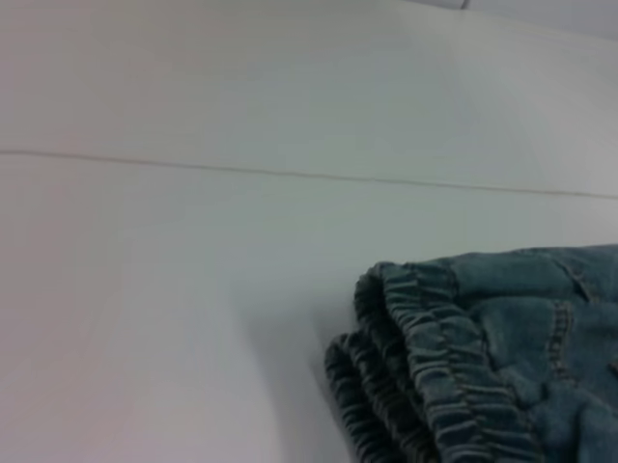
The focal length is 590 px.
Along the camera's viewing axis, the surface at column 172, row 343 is 28 cm out.
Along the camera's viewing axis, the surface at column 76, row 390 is 25 cm out.
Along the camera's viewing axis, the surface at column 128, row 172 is 38 cm out.
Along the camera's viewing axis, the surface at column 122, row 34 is 57 cm out.
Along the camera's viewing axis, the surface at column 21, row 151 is 37 cm out.
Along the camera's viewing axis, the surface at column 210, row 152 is 43 cm out.
